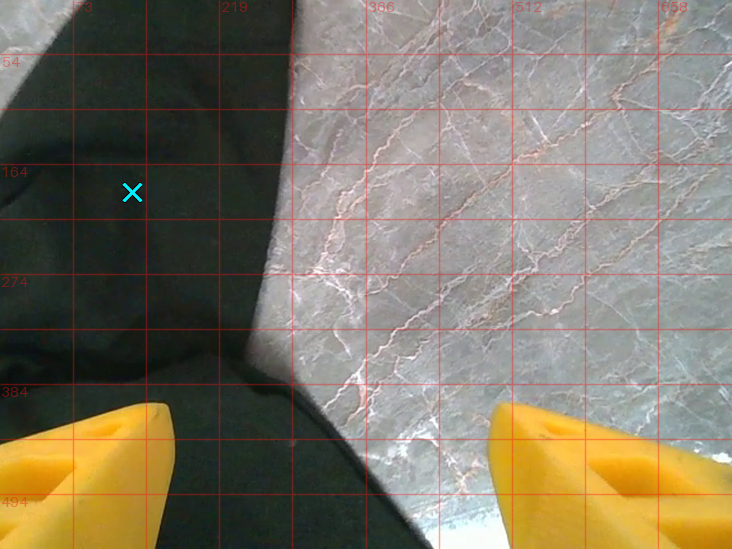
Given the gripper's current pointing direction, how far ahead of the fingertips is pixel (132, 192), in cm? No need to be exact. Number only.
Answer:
13
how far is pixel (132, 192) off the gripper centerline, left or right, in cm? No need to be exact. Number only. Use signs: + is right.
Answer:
-8
